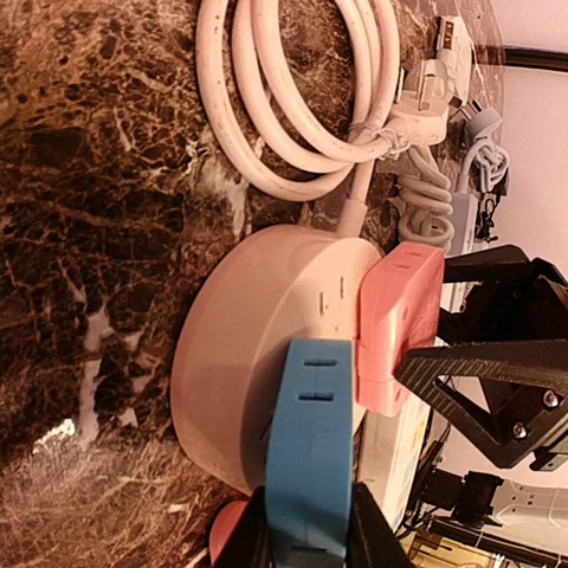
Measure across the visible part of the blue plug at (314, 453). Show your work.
True size ≈ 1.7 cm
Opposite edges: (266, 452), (353, 455)
Size in pixels = sqrt((353 - 266)^2 + (455 - 452)^2) = 87 px
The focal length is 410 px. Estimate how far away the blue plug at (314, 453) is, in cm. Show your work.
Depth = focal length * true size / size in pixels = 410 * 1.7 / 87 = 8.0 cm
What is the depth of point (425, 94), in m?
0.198
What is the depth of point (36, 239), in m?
0.073
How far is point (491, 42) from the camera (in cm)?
44.7
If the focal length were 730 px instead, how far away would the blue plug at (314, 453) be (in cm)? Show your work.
Depth = focal length * true size / size in pixels = 730 * 1.7 / 87 = 14.3 cm
